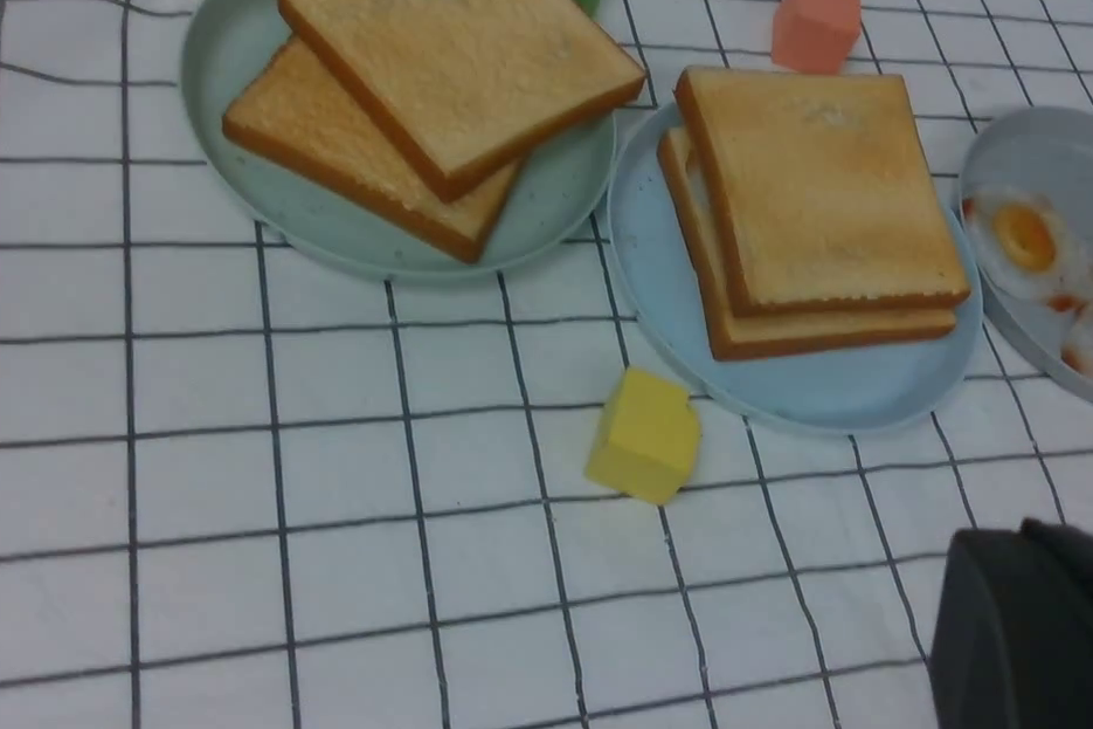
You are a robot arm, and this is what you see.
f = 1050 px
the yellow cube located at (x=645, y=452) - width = 4 centimeters.
